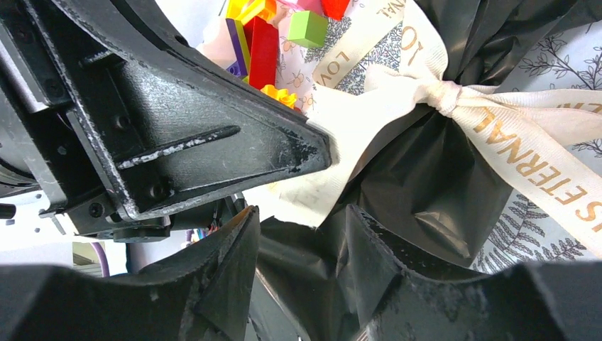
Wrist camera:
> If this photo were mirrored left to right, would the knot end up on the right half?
no
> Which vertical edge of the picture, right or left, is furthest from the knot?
left
